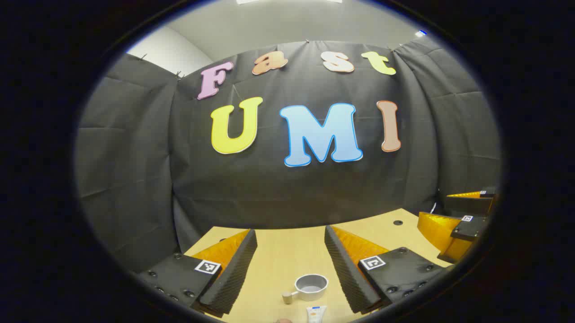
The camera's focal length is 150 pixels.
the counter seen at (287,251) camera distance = 21.3 inches.
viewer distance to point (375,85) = 28.0 inches.
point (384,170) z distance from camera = 28.9 inches.
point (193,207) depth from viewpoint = 30.9 inches.
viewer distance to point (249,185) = 29.8 inches.
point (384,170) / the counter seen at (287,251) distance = 29.2 inches.
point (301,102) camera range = 29.7 inches.
